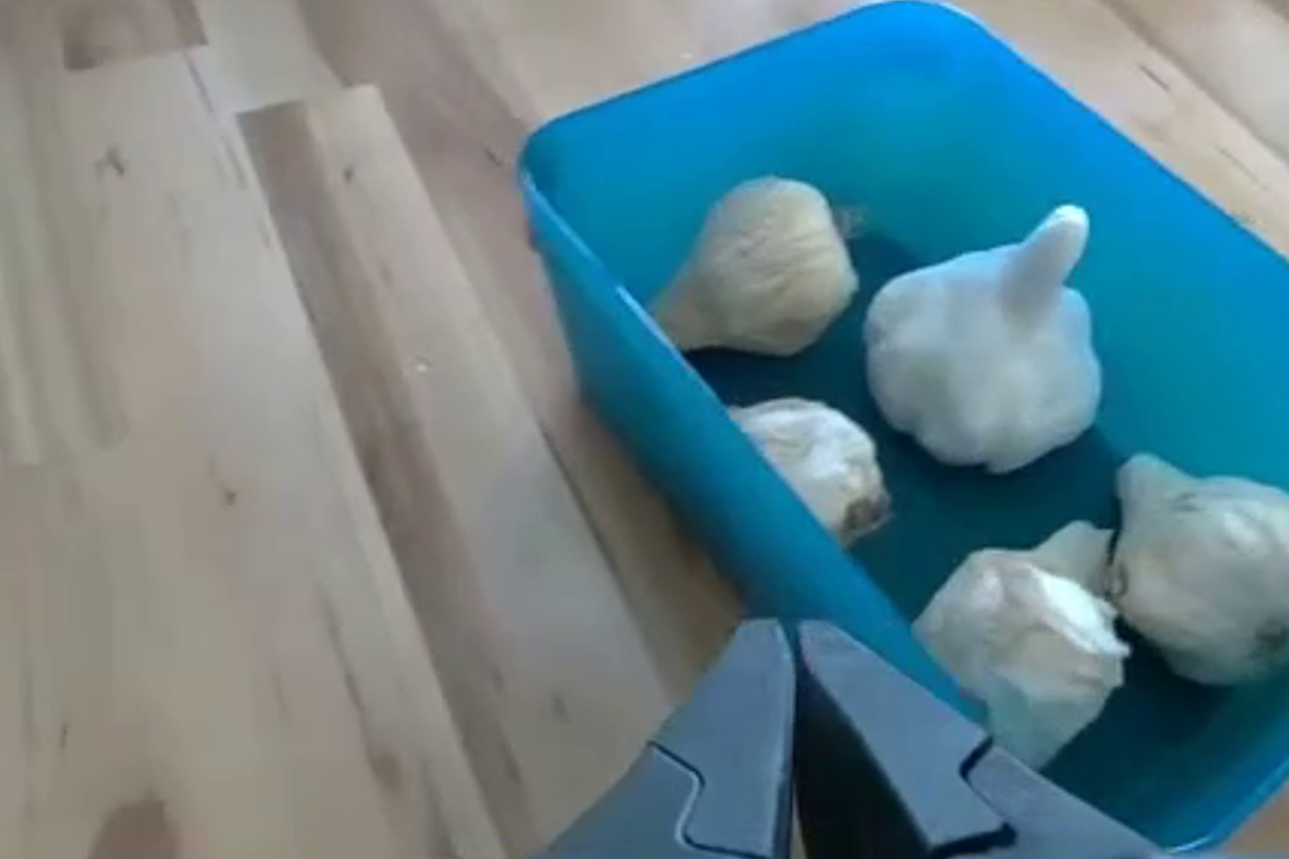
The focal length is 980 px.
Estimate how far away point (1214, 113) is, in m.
0.337
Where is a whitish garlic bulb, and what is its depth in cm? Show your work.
Position in the image: (1233, 582)
Opposite edges: (1202, 682), (1252, 483)
Apparent span = sqrt((1252 - 1202)^2 + (682 - 483)^2) = 205 px
Actual span ≈ 4.2 cm
Depth = focal length * actual span / apparent span = 980 * 4.2 / 205 = 20.1 cm
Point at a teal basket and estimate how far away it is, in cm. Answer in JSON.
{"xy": [885, 104], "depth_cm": 25.9}
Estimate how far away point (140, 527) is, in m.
0.226
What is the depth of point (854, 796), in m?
0.077
